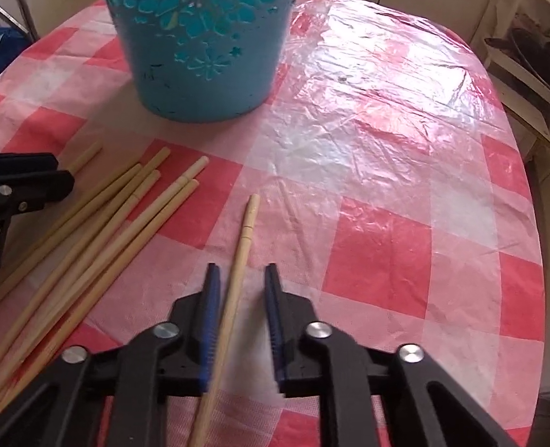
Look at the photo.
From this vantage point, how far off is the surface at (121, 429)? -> 1.7 inches.
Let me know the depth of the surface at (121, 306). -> 4.7 inches.
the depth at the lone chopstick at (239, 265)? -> 5.3 inches.
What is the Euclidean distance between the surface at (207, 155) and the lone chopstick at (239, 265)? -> 2.7 inches.
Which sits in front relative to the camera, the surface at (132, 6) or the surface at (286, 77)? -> The surface at (132, 6).
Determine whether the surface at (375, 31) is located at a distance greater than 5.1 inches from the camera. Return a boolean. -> True
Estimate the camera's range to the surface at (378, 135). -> 7.3 inches.
